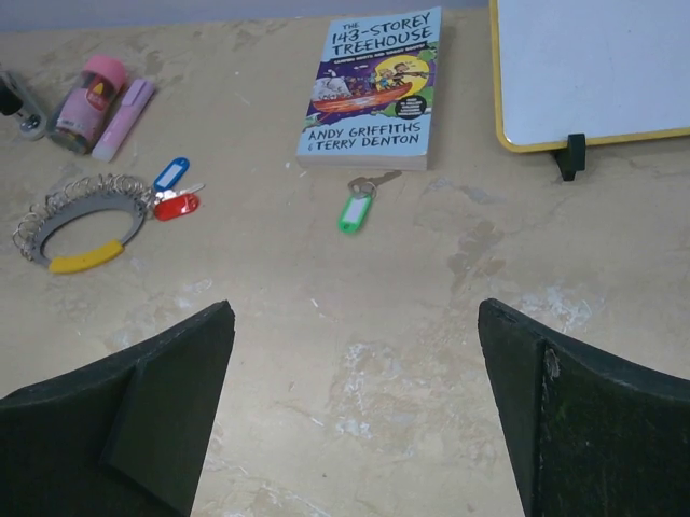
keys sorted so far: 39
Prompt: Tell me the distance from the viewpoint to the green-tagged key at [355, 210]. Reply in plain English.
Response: From the viewpoint of this photo, the green-tagged key at [355, 210] is 40.2 cm away.

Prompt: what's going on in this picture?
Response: a gripper's two dark jaws reach over a worn beige surface with a book, some tagged keys, a ring of metal loops, a whiteboard and a few small items near the top left.

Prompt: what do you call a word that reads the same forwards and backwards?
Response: a palindrome

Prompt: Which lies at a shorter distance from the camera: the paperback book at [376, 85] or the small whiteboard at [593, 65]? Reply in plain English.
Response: In this photo, of the paperback book at [376, 85] and the small whiteboard at [593, 65], the one closer to the camera is the small whiteboard.

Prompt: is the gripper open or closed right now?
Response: it's open.

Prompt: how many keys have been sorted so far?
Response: 39 keys have been sorted so far.

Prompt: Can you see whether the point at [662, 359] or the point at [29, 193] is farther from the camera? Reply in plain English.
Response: Seen from the camera, of the point at [662, 359] and the point at [29, 193] the further one is the point at [29, 193].

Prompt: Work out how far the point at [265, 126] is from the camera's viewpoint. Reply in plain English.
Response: Looking through the camera, the point at [265, 126] is about 47.0 cm away.

